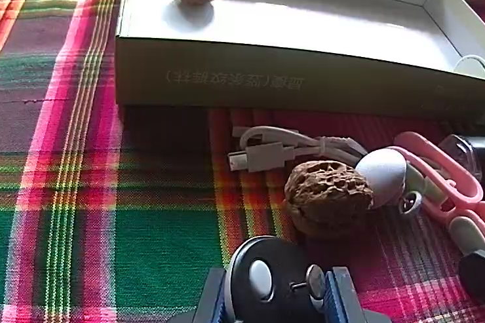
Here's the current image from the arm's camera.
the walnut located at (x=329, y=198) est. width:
0.030 m
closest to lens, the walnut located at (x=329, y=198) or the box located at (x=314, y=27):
The walnut
